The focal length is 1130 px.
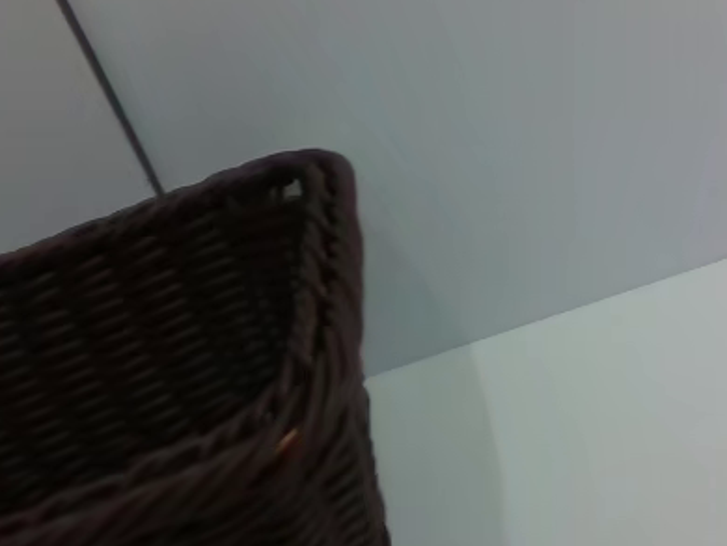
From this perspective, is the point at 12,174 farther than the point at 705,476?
Yes

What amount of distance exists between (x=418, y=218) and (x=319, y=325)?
0.561 ft

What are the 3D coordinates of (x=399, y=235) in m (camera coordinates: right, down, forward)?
(0.014, -0.015, 0.446)

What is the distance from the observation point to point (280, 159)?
40.9cm

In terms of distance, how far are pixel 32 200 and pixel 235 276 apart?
82mm

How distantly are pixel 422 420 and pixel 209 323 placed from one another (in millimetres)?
90

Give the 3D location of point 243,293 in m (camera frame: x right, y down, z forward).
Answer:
(-0.045, 0.008, 0.426)

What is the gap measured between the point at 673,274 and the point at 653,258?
0.50 inches

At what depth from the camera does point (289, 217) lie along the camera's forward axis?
0.412 meters

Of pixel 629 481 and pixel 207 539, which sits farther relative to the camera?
pixel 629 481

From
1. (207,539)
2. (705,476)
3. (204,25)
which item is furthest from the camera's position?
(204,25)

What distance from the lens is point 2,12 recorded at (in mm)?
394

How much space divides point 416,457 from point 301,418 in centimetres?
17.4

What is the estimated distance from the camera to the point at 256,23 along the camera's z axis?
402 mm

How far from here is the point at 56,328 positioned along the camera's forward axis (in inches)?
16.79

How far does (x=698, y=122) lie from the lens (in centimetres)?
42.2

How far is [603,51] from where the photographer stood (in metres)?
0.408

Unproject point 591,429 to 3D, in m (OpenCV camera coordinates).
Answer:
(0.080, 0.055, 0.392)

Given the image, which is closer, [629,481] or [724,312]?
[629,481]

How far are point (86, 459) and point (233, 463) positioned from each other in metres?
0.221

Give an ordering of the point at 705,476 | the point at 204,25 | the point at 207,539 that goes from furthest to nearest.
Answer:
the point at 204,25 → the point at 705,476 → the point at 207,539

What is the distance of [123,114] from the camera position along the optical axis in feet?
1.365

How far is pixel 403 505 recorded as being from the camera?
1.285 ft
